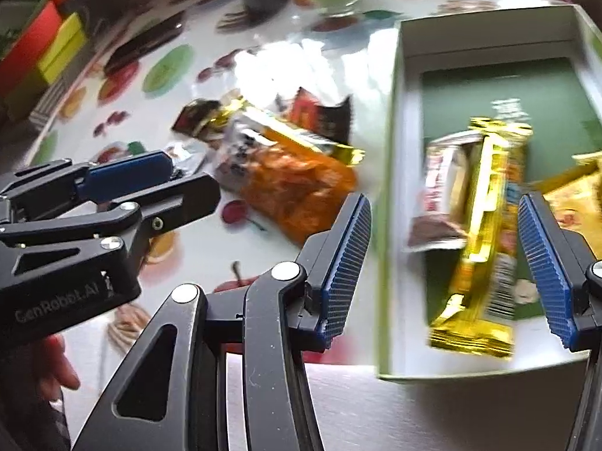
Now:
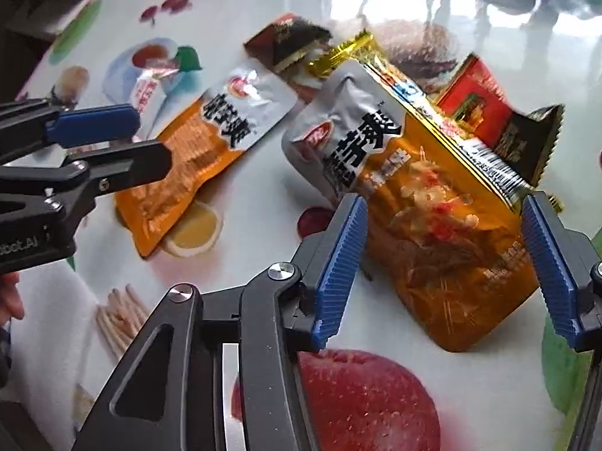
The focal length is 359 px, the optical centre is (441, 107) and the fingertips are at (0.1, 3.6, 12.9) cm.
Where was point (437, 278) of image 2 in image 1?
[296, 207]
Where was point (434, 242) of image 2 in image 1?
[286, 185]
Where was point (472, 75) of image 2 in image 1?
[300, 97]
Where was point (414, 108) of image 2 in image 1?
[270, 124]
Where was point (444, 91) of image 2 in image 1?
[291, 113]
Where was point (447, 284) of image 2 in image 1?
[302, 208]
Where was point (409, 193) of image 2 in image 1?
[270, 164]
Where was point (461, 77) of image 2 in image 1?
[295, 100]
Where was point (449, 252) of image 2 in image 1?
[296, 189]
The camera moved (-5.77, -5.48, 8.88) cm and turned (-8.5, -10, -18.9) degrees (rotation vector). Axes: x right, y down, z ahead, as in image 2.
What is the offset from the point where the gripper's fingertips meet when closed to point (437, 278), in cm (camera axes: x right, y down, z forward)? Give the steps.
Match in image 1: (296, 207)
Lens distortion: large, but it mostly cancels out here
Without the rotation = (296, 207) rotated by (8.5, 10, 18.9) degrees = (352, 110)
Parallax in y = 110 - 278 = -168 px
Pixels from centre = 110 - 107 = 3 px
Depth = (focal length · move down - pixels from centre · move ahead) / parallax = (359 · (-5.48) - 3 · 8.88) / (-168) = (-1967.32 - 26.64) / (-168) = -1993.96 / (-168) = 11.9 cm
Right of the camera ≈ -0.1 cm
Down from the camera ≈ 6.2 cm
Offset = (right, down, depth) - fingertips = (-0.1, 6.2, 11.9) - (0.1, 3.6, 12.9) = (-0.2, 2.6, -1.0) cm
If I closed now, would that point be between the fingertips? no
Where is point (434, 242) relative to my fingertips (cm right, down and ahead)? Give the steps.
Match in image 1: (286, 185)
Lens distortion: large, but it mostly cancels out here
Without the rotation = (286, 185) rotated by (8.5, 10, 18.9) degrees = (349, 88)
Parallax in y = 88 - 242 = -154 px
Pixels from centre = 88 - 107 = -19 px
Depth = (focal length · move down - pixels from centre · move ahead) / parallax = (359 · (-5.48) - (-19) · 8.88) / (-154) = (-1967.32 - (-168.72)) / (-154) = -1798.6 / (-154) = 11.7 cm
Right of the camera ≈ -0.2 cm
Down from the camera ≈ 4.6 cm
Offset = (right, down, depth) - fingertips = (-0.2, 4.6, 11.7) - (0.1, 3.6, 12.9) = (-0.3, 1.0, -1.2) cm
If I closed now, would that point be between the fingertips? yes
